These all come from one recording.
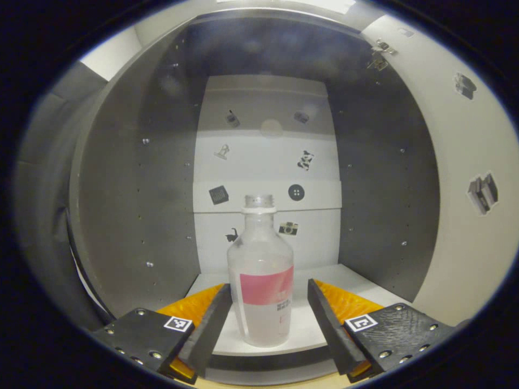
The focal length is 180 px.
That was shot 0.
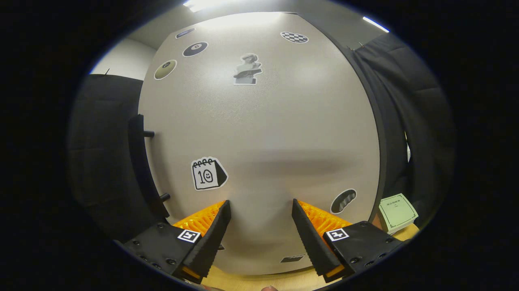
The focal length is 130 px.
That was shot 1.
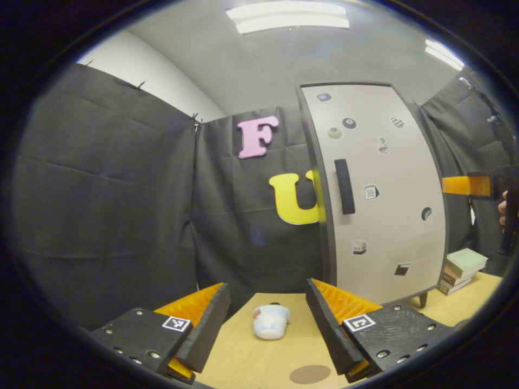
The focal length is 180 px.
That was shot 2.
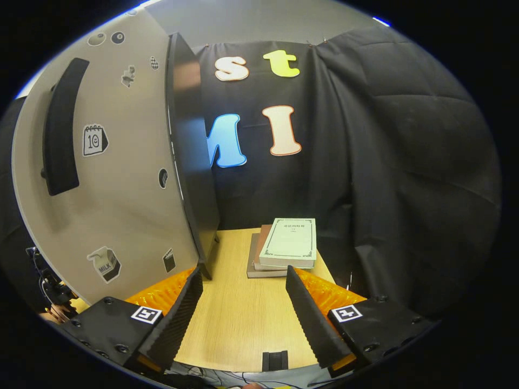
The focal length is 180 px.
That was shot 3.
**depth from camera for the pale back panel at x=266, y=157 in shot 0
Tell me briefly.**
Its depth is about 545 mm.

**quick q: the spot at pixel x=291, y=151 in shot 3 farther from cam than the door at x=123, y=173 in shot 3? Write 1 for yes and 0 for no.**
1

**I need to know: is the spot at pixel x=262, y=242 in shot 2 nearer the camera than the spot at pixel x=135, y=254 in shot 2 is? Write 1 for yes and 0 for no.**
0

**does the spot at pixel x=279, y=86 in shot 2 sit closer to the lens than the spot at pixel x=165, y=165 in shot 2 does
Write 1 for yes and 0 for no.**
0

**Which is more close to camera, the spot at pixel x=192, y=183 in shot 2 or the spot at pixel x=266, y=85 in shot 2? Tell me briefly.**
Looks like the spot at pixel x=192, y=183 in shot 2.

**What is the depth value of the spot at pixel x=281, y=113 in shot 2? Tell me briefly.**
About 1470 mm from the camera.

